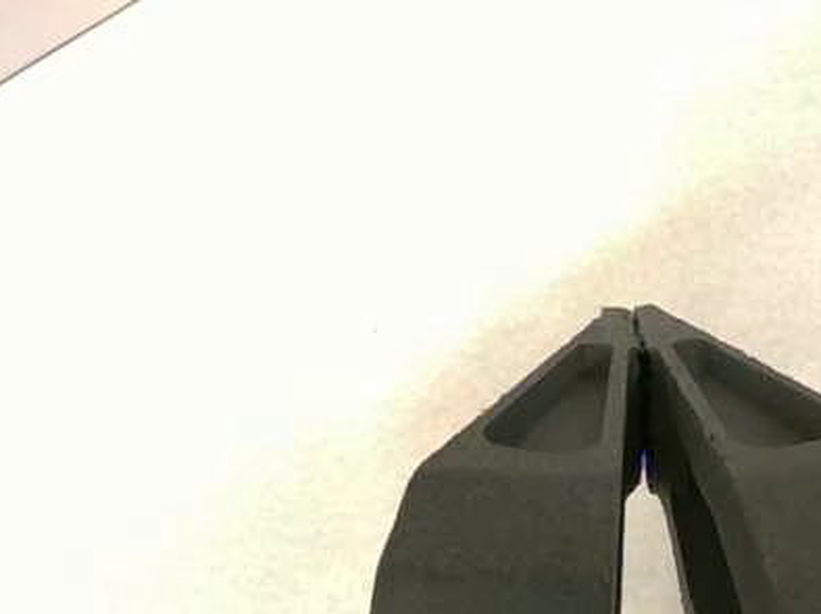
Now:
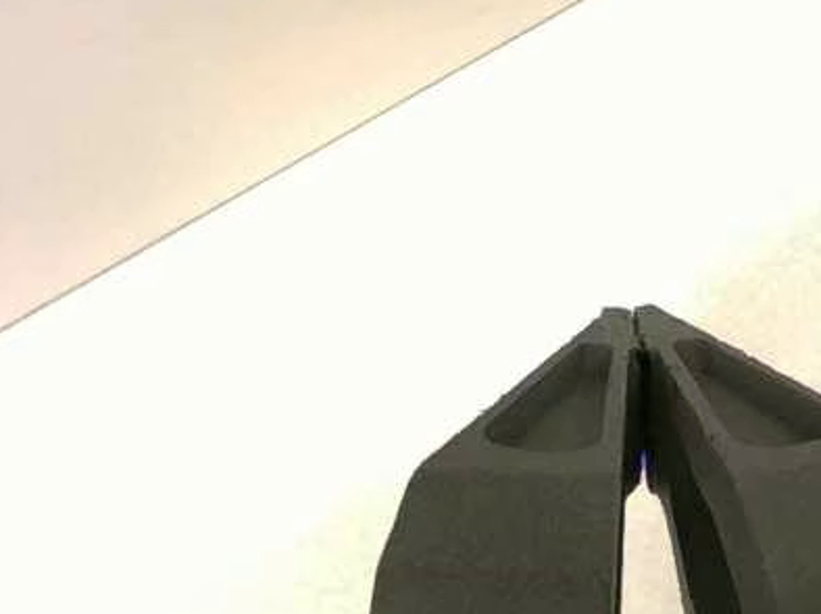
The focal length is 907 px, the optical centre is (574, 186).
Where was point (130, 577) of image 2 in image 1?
[37, 424]
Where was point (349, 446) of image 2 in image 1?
[267, 279]
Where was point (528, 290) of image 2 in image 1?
[458, 104]
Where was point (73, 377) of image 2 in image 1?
out of view
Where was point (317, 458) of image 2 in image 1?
[234, 293]
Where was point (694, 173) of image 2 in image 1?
out of view
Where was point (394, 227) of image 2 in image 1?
[307, 40]
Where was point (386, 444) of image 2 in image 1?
[308, 275]
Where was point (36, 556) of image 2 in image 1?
out of view
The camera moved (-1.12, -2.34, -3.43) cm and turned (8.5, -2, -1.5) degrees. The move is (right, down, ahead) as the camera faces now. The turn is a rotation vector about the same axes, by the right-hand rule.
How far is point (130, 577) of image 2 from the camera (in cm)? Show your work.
Match in image 1: (37, 424)
Lens distortion: small
With the camera's turn undone = (37, 424) rotated by (-8.5, 2, 1.5) degrees = (45, 554)
Shift in x = 45 - 130 = -85 px
Pixels from centre = 45 - 574 = -529 px
Depth = (focal length · move right - pixels from centre · move ahead) / shift = (907 · (-1.12) - (-529) · (-3.43)) / (-85) = (-1015.84 - 1814.47) / (-85) = -2830.31 / (-85) = 33.3 cm
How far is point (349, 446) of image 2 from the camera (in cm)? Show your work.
Match in image 1: (267, 279)
Lens distortion: small
With the camera's turn undone = (267, 279) rotated by (-8.5, 2, 1.5) degrees = (290, 408)
Shift in x = 290 - 349 = -59 px
Pixels from centre = 290 - 574 = -284 px
Depth = (focal length · move right - pixels from centre · move ahead) / shift = (907 · (-1.12) - (-284) · (-3.43)) / (-59) = (-1015.84 - 974.12) / (-59) = -1989.96 / (-59) = 33.7 cm
